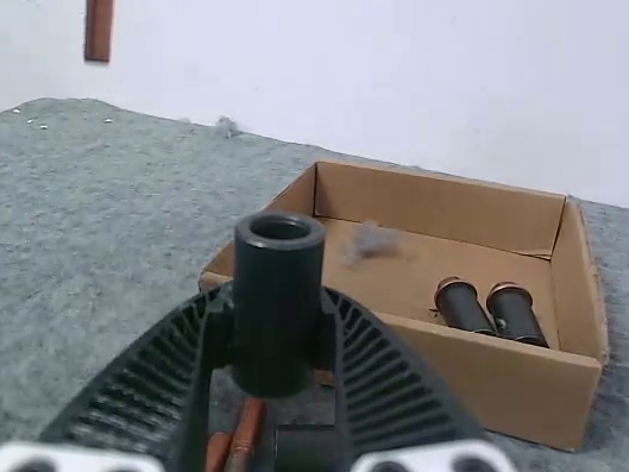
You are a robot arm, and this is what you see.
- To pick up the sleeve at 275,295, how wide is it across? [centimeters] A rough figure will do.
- 2 cm.
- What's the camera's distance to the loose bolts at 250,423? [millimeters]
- 203 mm.
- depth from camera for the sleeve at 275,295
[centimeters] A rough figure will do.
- 11 cm.
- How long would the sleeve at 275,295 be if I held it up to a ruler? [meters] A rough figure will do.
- 0.04 m.
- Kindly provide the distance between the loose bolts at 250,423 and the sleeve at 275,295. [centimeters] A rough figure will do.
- 12 cm.
